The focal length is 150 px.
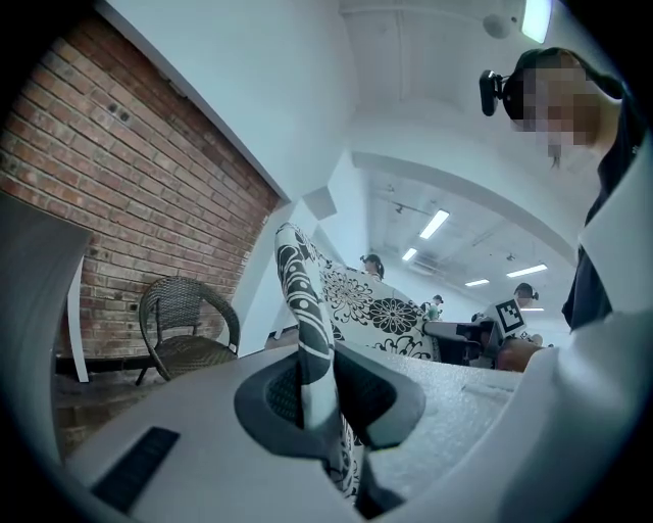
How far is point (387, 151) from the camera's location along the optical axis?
5.218 ft

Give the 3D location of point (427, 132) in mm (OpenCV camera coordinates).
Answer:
(1210, -1557, 1316)

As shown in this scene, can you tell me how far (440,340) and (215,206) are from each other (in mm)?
1371

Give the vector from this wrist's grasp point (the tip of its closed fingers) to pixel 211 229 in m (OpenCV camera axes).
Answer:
(-0.862, -0.300, 0.878)

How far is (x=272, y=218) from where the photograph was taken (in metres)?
1.504

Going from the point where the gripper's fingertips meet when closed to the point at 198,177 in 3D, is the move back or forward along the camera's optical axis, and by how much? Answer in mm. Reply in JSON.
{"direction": "forward", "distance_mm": 657}

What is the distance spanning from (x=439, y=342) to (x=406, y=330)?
72 mm

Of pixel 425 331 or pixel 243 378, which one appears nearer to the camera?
pixel 243 378

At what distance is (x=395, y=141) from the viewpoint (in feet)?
5.002

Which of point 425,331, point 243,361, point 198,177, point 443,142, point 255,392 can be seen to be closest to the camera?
point 255,392

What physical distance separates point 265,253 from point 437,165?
6.781 ft

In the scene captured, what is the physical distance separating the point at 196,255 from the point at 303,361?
1259 millimetres

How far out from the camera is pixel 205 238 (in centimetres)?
96.2

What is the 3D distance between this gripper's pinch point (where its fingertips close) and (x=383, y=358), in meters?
0.041

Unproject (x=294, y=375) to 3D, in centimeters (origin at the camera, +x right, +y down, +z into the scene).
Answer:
(-1.7, 6.2, 7.3)

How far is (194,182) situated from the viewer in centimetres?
75.3

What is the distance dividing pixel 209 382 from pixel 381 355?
90mm

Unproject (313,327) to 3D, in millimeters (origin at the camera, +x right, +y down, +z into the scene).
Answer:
(-7, 38, 84)

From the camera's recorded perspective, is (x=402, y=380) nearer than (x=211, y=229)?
Yes

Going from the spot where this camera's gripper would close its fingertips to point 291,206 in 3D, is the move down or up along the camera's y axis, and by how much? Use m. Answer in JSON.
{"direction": "up", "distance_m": 0.622}

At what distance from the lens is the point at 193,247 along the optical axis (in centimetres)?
89.0

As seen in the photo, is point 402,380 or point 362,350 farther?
point 362,350

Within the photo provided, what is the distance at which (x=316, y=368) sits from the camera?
0.074m

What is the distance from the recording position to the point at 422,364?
0.214 ft

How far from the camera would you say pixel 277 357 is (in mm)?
80

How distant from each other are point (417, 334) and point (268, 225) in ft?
5.064

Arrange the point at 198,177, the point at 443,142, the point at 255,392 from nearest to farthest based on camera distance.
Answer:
1. the point at 255,392
2. the point at 198,177
3. the point at 443,142
